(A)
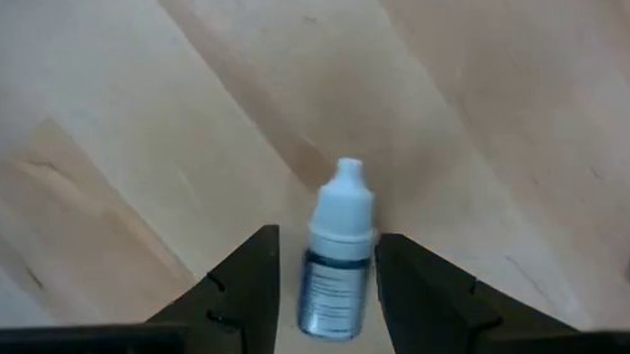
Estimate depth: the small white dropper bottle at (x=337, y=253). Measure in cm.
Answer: About 10.8 cm from the camera.
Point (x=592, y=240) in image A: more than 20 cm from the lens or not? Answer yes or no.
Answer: No
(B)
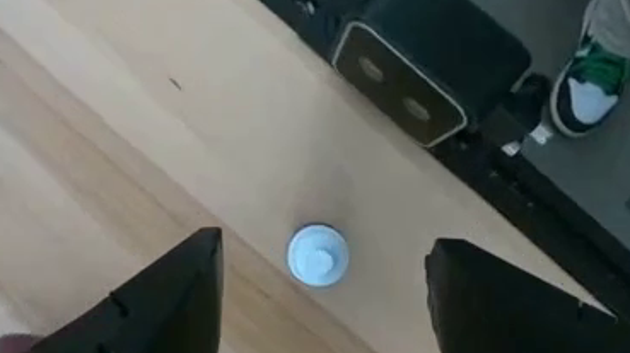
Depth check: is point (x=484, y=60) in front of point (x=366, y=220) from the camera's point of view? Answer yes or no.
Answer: Yes
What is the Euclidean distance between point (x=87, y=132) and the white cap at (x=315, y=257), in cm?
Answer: About 9.1 cm.
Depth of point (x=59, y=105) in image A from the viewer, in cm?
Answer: Point (x=59, y=105) in image A sits about 10.8 cm away.
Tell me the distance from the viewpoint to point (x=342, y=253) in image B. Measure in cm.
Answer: Looks like 19.3 cm.
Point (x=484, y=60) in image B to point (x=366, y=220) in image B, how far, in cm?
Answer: Just about 7.3 cm.
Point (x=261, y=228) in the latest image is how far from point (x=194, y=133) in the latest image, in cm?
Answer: Looks like 4.1 cm.
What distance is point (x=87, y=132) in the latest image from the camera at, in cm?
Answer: Maybe 19.1 cm.
